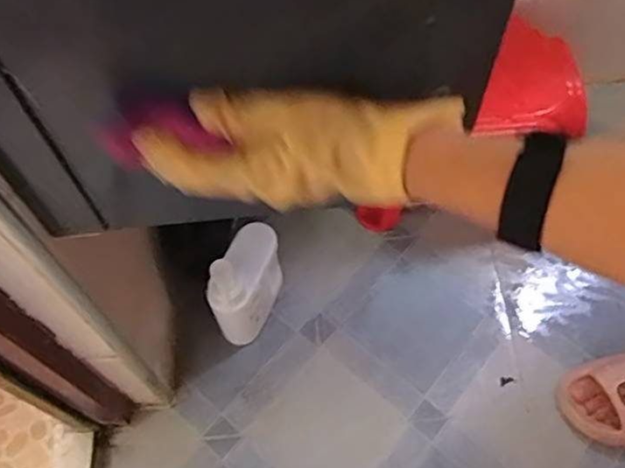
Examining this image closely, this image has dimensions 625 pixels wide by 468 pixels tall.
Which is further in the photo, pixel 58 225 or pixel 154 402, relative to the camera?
pixel 154 402

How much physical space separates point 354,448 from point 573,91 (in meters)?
0.64

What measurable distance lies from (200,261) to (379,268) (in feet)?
0.99

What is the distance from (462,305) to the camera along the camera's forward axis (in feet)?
3.18

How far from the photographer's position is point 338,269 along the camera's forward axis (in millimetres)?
1011

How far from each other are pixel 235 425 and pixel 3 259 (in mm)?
505

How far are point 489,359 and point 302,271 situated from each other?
1.088 feet

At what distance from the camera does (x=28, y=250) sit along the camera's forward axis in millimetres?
480

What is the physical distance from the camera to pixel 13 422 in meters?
1.02

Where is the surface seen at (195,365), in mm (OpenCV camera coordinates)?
(-181, 204, 931)

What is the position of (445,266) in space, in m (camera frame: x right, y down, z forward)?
(0.224, 0.054, 1.000)

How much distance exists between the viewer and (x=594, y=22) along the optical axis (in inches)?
44.13

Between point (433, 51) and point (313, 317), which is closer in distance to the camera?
point (433, 51)

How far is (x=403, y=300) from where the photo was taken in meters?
0.98

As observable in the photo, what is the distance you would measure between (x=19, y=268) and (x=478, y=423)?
2.221 ft

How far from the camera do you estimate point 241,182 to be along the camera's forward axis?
0.37m

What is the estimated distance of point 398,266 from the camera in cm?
100.8

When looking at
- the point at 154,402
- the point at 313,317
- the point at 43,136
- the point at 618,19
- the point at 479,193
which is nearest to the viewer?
the point at 479,193

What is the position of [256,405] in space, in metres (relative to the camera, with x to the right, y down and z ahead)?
(-0.085, 0.261, 0.913)

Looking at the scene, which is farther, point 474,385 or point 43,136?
point 474,385

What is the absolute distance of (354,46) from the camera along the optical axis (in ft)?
1.20

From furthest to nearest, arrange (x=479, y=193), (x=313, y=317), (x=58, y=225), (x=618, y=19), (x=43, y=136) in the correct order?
(x=618, y=19) → (x=313, y=317) → (x=58, y=225) → (x=43, y=136) → (x=479, y=193)

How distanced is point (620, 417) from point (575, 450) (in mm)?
82
